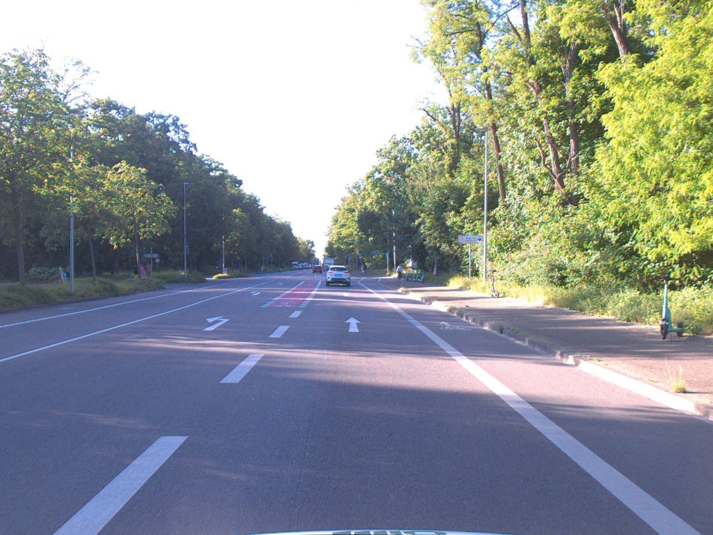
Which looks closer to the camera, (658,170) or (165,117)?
(658,170)

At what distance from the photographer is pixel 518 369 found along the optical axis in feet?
36.5

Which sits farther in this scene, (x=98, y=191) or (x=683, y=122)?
(x=98, y=191)

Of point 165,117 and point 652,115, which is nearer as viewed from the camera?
point 652,115

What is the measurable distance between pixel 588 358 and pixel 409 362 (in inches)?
119

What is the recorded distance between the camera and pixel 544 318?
67.0 feet

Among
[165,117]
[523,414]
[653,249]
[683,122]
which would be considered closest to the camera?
[523,414]

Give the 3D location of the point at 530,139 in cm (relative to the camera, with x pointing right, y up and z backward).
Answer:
(931, 652, -3848)

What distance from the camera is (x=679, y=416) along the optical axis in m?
7.79

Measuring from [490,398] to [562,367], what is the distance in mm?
3313

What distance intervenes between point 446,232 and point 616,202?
2896cm

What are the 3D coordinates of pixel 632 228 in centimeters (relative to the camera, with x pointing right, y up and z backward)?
(812, 110, -2122)

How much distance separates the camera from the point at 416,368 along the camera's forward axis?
36.3ft

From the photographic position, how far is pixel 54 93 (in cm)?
3013

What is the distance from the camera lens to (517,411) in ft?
25.5

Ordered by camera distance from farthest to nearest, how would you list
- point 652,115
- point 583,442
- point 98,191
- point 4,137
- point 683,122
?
point 98,191, point 4,137, point 652,115, point 683,122, point 583,442

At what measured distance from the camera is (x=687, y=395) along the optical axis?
8.56m

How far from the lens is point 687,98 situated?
1530cm

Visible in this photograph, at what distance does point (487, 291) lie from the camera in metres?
35.8

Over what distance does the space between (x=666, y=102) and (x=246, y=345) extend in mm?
9926

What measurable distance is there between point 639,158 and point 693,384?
8.69 meters

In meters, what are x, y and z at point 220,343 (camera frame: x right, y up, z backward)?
(-2.68, -1.43, -14.18)

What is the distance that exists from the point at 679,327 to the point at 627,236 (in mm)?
7442
